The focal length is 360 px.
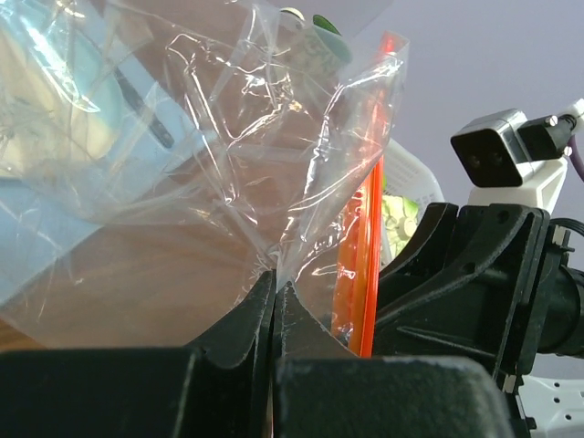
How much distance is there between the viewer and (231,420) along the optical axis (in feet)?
0.18

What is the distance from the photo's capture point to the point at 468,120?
73.2 cm

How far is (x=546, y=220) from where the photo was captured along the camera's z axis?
0.18m

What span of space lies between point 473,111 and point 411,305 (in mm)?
678

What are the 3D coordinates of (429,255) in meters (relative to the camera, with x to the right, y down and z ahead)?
(0.081, 0.021, 0.220)

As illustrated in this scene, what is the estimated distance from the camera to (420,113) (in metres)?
0.80

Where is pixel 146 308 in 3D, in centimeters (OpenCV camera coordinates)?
(-12.9, 7.4, 30.2)

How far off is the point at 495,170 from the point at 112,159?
30.1 centimetres

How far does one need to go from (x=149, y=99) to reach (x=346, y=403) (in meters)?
0.36

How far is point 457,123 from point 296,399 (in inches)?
32.33

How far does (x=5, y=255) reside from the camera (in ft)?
0.85

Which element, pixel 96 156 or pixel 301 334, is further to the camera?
pixel 96 156

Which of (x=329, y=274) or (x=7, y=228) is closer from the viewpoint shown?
(x=329, y=274)

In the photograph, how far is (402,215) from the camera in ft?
1.88

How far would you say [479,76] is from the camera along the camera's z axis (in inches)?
28.02

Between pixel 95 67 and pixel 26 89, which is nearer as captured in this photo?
pixel 26 89

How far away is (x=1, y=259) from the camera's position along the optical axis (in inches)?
10.04
